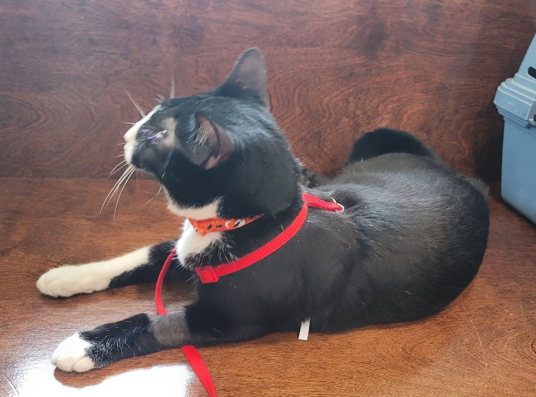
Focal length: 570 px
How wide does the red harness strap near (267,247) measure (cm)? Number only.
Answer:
0.8
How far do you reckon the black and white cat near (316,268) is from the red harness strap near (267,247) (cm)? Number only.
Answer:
4.3
